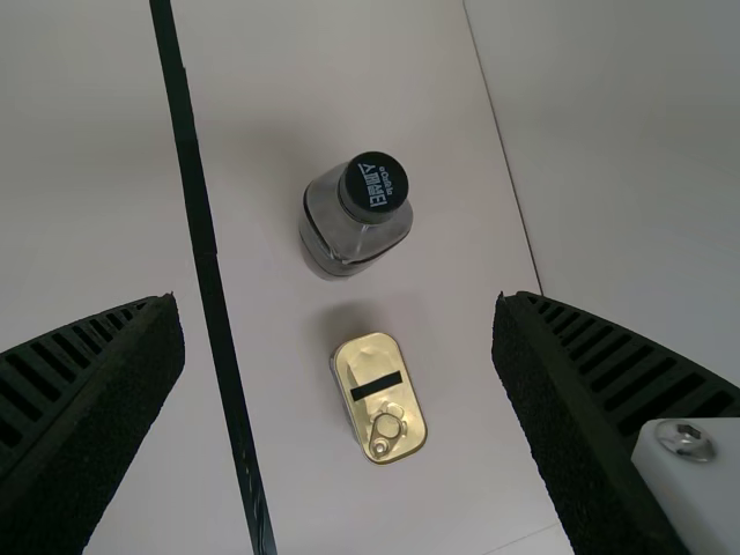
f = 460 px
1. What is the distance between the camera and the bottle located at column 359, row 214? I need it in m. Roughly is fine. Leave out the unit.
0.26
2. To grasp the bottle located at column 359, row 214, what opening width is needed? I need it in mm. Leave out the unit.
63
